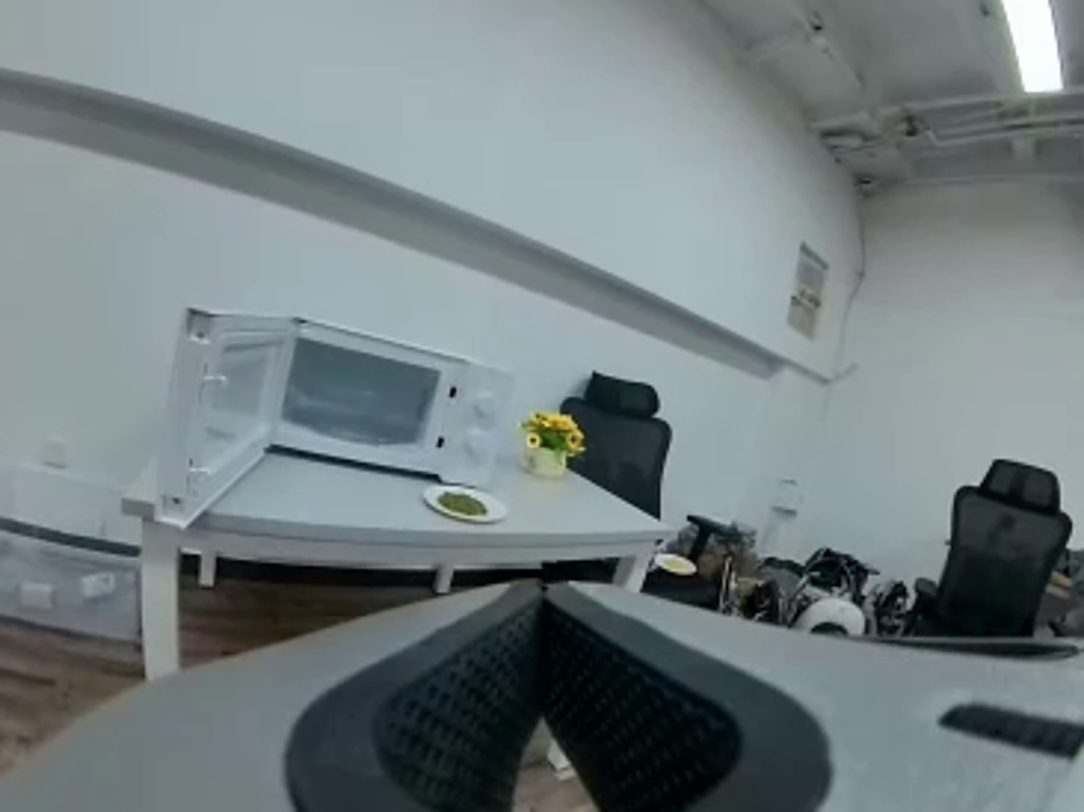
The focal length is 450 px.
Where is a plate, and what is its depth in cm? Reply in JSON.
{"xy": [496, 508], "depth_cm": 81.0}
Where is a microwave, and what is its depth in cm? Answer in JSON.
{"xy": [253, 380], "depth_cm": 61.7}
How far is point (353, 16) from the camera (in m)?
1.185
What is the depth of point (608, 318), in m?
2.062
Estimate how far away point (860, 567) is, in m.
2.054
